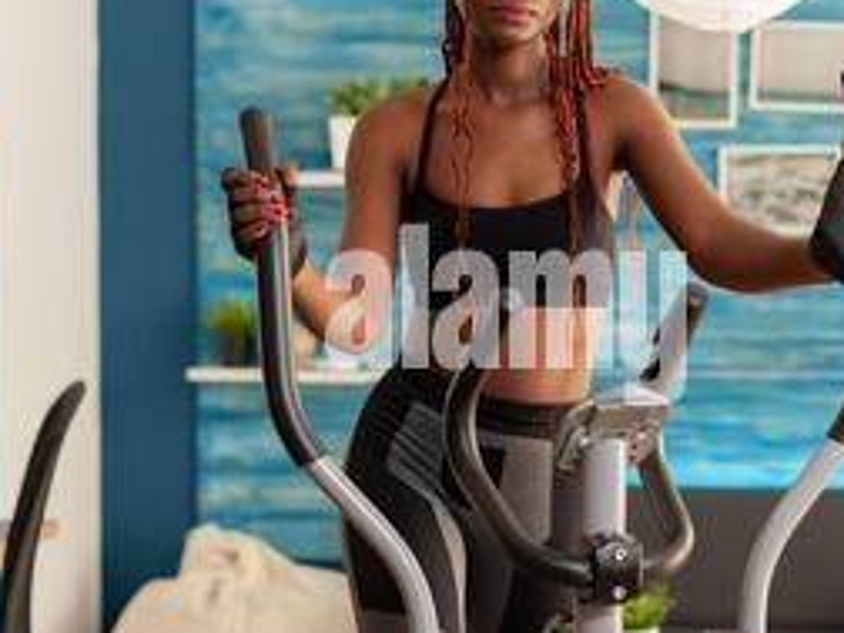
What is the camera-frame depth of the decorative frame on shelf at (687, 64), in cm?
493.4
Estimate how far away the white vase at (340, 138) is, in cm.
491.0
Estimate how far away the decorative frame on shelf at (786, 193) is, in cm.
492.2
